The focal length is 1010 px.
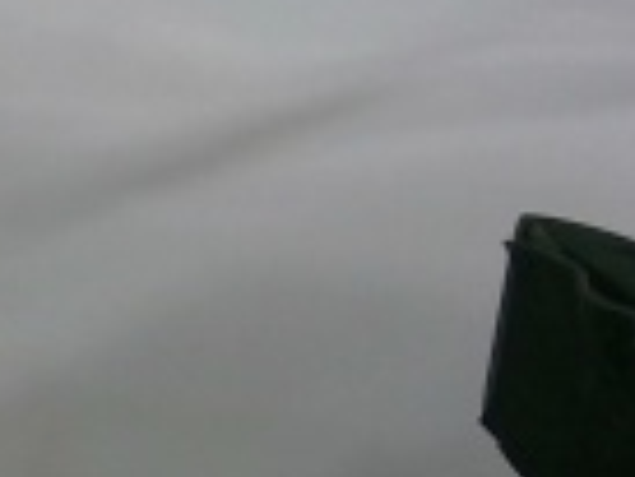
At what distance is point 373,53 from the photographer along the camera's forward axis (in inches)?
17.17

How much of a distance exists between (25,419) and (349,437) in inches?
3.13

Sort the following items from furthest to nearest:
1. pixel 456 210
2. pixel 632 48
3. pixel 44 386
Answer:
1. pixel 632 48
2. pixel 456 210
3. pixel 44 386

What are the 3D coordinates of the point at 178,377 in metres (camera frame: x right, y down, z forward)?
(-0.036, 0.036, 0.257)

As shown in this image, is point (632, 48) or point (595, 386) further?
point (632, 48)

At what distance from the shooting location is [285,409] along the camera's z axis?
25.7cm

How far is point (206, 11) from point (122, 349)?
0.222 meters

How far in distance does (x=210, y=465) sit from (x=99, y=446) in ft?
0.087

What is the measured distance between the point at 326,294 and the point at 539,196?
10.4 centimetres

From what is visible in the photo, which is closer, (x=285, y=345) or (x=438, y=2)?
(x=285, y=345)

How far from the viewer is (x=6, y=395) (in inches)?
9.34

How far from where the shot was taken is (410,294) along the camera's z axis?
0.308m

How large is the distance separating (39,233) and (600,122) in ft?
0.764

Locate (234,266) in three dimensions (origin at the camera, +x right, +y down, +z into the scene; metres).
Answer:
(-0.025, 0.008, 0.300)

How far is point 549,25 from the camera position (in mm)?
496

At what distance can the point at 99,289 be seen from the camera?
27.7 cm

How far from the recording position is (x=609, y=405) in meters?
0.090

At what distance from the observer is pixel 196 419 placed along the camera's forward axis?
0.812 ft

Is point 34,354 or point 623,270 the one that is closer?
point 623,270

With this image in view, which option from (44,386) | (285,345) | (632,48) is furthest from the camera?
(632,48)

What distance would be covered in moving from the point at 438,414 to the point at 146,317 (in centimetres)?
7.9

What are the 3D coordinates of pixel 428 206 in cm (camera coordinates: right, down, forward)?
(3.4, -1.1, 34.9)

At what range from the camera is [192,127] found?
35.9 centimetres
